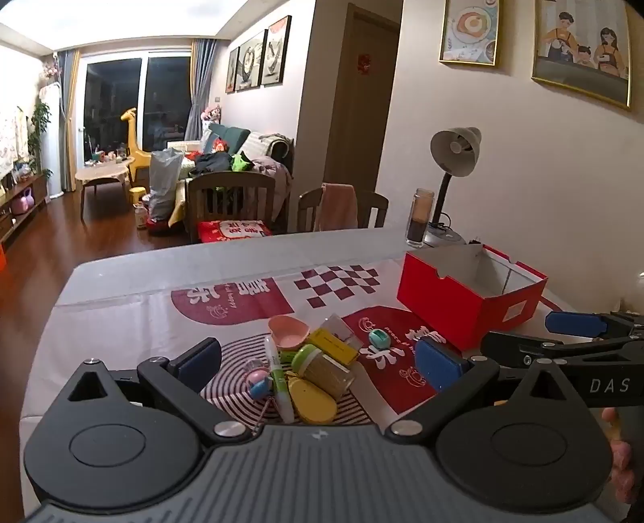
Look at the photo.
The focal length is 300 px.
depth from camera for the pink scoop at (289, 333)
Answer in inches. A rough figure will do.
19 in
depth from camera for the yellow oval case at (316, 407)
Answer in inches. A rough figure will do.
14 in
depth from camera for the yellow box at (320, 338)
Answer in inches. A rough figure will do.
17 in
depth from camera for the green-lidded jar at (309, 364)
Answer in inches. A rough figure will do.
15 in
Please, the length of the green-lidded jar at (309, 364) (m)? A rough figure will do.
0.08 m
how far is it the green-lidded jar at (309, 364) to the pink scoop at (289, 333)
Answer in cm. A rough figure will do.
11 cm
